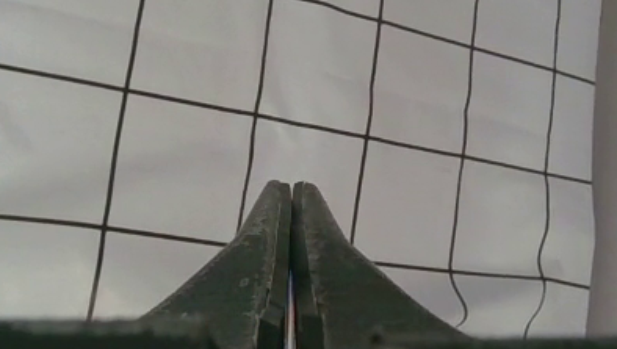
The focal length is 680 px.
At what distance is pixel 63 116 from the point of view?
0.374 meters

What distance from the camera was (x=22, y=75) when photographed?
36.5 cm

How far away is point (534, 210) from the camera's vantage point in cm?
52.1

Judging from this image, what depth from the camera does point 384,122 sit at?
1.523 ft

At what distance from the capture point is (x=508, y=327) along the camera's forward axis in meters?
0.506

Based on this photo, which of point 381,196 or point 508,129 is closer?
point 381,196

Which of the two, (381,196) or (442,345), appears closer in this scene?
(442,345)

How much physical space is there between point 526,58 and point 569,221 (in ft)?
0.432

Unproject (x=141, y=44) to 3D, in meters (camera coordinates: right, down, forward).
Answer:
(-0.099, -0.077, 0.393)

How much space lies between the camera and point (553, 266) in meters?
0.527

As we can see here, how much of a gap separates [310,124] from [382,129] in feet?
0.179

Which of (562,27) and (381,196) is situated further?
(562,27)

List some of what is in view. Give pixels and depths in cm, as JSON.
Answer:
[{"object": "flat cloth", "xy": [101, 22], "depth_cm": 38.3}]

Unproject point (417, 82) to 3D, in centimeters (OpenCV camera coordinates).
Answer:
(7.7, -6.6, 47.7)

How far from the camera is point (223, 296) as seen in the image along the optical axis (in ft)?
0.277

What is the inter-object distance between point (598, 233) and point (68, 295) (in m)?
0.413

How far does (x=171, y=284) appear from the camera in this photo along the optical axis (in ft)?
1.288

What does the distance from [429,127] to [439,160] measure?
2.4 centimetres
